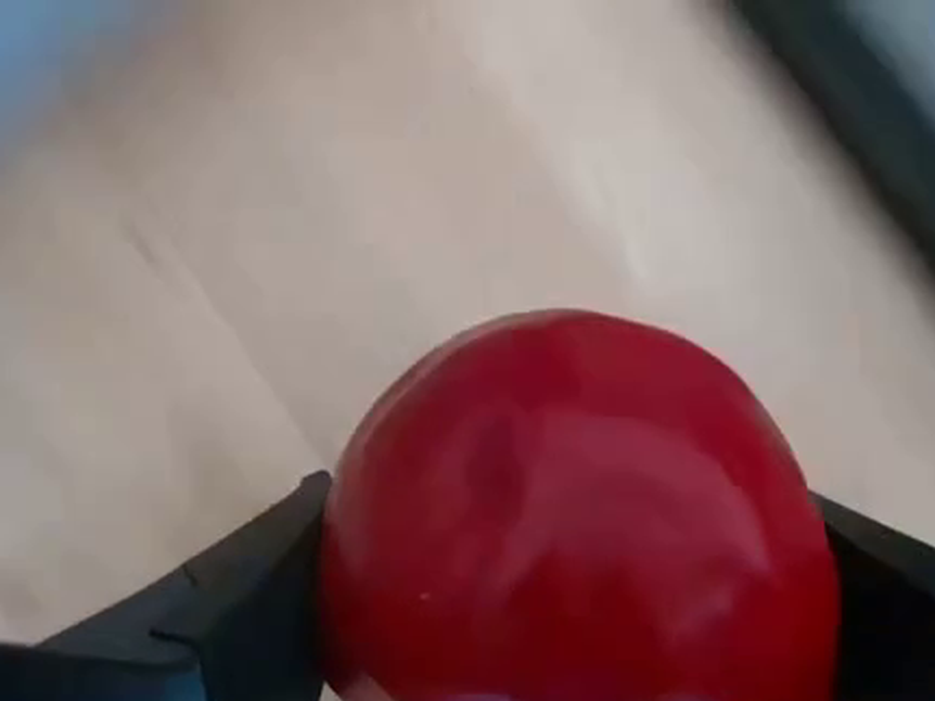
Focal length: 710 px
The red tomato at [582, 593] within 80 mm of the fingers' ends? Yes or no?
Yes
